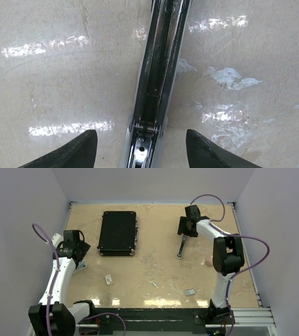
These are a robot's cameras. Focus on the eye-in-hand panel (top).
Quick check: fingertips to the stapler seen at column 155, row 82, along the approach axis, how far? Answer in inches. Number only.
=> 1.0
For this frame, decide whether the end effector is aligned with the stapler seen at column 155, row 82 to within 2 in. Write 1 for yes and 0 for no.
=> 1
